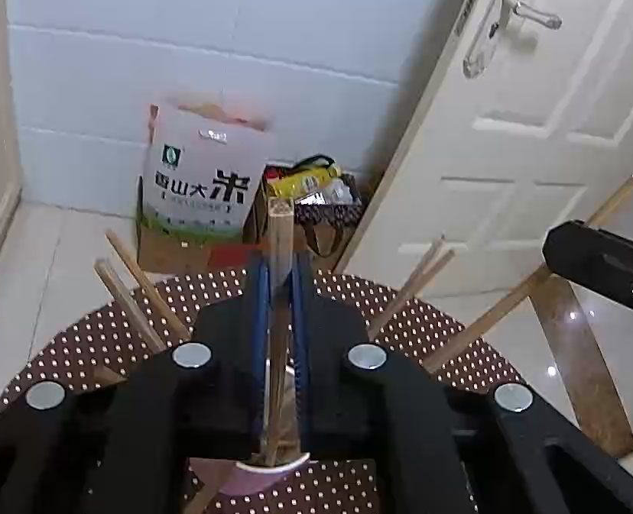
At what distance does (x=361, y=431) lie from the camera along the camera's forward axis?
7.3cm

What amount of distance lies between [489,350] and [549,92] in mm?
668

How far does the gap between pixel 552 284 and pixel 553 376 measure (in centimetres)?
42.4

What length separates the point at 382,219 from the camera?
1.083m

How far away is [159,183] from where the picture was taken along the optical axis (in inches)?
39.89

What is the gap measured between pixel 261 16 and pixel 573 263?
2.997 feet

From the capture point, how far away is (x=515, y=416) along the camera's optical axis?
2.67 inches

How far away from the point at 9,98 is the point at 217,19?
1.829 feet

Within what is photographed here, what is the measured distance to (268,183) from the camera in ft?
3.840

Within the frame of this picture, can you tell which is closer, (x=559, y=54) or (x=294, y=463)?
(x=294, y=463)

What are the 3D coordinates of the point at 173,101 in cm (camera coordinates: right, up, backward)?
(-33.3, 35.3, -101.5)

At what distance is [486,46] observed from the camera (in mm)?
748

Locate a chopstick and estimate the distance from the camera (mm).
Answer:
(280, 240), 123 mm

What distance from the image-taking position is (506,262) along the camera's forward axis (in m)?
1.443

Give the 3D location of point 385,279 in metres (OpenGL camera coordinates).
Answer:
(0.192, -0.067, -1.312)

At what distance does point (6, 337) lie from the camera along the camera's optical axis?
0.967 meters

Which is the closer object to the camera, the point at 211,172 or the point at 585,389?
the point at 211,172

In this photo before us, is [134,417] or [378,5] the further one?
[378,5]
